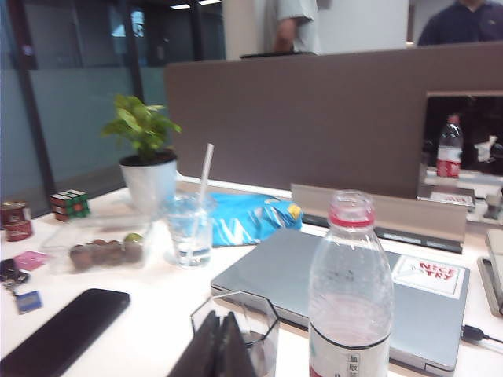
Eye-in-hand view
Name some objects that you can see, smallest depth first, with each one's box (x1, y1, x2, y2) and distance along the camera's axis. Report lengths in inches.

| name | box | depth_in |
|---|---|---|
| clear plastic bottle | [309, 190, 394, 377] | 9.8 |
| glass cup | [191, 291, 279, 377] | 14.0 |
| gray laptop | [211, 229, 469, 376] | 16.6 |
| black smartphone | [0, 289, 130, 377] | 17.0 |
| glass cup | [165, 194, 215, 267] | 22.7 |
| white straw | [198, 143, 214, 207] | 25.1 |
| clear plastic fruit container | [41, 214, 152, 273] | 26.4 |
| clear plastic bottle | [437, 114, 464, 185] | 26.9 |
| blue plastic package | [211, 193, 302, 247] | 28.9 |
| small red can | [0, 201, 31, 228] | 29.1 |
| small red can | [4, 220, 32, 242] | 29.7 |
| rubik's cube | [50, 189, 90, 221] | 32.1 |
| potted green plant | [101, 94, 181, 214] | 32.1 |

